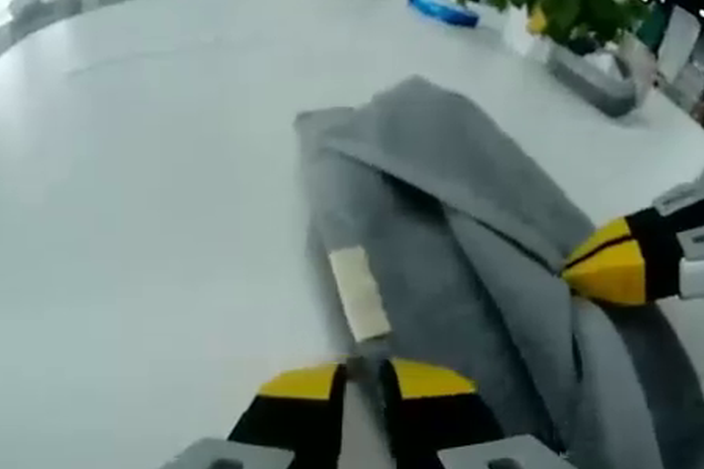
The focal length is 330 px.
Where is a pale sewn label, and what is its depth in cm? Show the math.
Pixel: (352, 270)
Edges: (340, 298), (376, 288)
Size in pixels = √((376 − 340)² + (298 − 288)²) = 37 px
True size ≈ 1.6 cm
Distance from the camera = focal length × true size / size in pixels = 330 × 1.6 / 37 = 14.3 cm
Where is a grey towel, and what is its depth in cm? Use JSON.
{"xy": [466, 231], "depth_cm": 15.9}
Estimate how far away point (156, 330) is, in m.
0.124
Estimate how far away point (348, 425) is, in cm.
11.0
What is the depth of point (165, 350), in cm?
11.9
